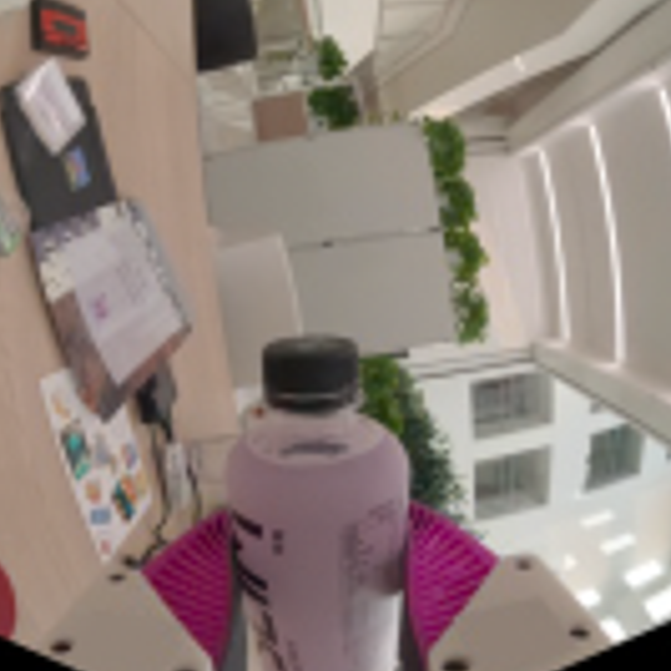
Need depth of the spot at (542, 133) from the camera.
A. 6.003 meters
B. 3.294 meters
A
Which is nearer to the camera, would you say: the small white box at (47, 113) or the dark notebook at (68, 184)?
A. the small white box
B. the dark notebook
A
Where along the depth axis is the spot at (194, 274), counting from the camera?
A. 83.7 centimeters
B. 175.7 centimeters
A
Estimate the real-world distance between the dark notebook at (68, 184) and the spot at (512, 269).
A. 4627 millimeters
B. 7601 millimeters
B
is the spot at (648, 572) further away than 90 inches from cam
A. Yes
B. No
A
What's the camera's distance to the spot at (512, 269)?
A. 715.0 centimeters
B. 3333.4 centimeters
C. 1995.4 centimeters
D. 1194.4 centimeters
A
